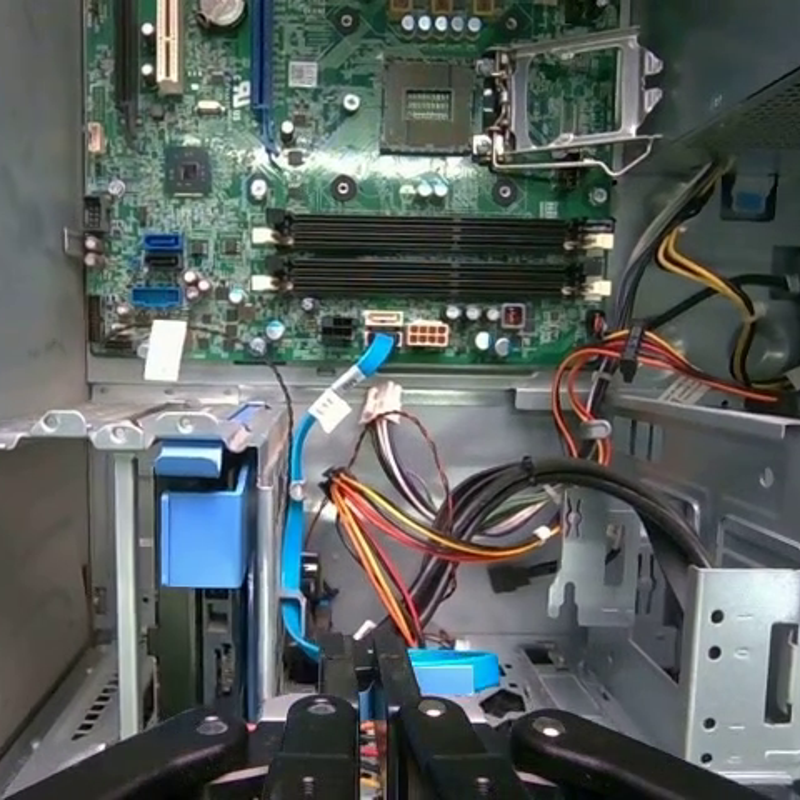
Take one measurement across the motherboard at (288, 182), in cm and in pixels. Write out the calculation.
Physical span ~ 24.6 cm
Endpoints: (86, 181), (611, 185)
Span in pixels = sqrt((611 - 86)**2 + (185 - 181)**2) = 525 px
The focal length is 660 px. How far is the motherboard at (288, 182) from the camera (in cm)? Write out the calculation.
Distance = focal length * physical span / span in pixels = 660 * 24.6 / 525 = 30.9 cm
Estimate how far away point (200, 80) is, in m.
0.304
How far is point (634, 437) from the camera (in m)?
0.286
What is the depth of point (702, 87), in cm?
24.9
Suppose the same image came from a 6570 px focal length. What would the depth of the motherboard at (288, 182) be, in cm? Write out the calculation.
Distance = focal length * physical span / span in pixels = 6570 * 24.6 / 525 = 307.9 cm
